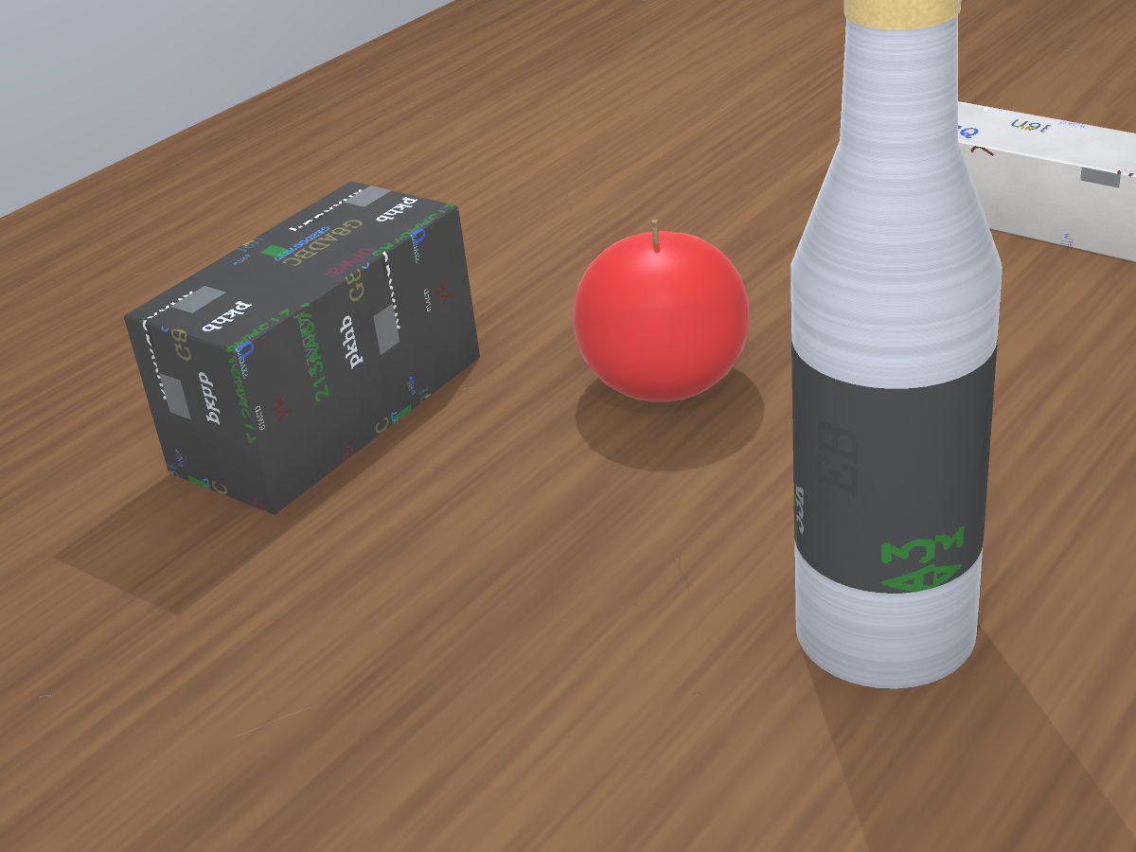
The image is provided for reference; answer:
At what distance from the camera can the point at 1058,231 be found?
0.73 meters

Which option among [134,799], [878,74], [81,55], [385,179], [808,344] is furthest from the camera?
[81,55]

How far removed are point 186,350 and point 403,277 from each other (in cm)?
9.8

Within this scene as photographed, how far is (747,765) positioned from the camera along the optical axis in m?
0.48

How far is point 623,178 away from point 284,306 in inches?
11.77

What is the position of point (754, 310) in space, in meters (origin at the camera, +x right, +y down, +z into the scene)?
(0.086, -0.053, 0.711)

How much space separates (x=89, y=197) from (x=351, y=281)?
344mm

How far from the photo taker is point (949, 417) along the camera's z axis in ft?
1.46

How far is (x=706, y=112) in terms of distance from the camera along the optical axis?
0.91 metres

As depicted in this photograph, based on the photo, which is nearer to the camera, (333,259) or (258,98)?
(333,259)

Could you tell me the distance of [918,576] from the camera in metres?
0.47

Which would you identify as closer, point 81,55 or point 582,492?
point 582,492

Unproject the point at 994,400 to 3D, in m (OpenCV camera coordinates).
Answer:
(0.174, -0.010, 0.631)

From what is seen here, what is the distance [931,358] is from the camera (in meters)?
0.43

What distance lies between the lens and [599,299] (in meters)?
0.62

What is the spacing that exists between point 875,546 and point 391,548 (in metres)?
0.20

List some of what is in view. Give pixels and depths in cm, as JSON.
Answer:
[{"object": "box", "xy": [306, 342], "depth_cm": 59.9}]

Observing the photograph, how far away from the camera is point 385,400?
64.9cm
